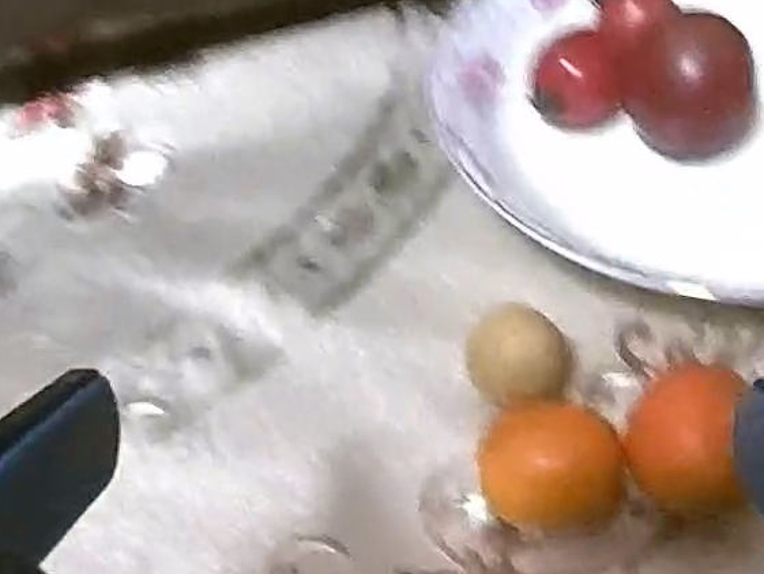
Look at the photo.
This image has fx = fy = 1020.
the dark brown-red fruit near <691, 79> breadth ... 0.040m
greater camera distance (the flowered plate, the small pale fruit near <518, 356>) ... the flowered plate
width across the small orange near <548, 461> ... 0.031m
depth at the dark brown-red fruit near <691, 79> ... 0.280m
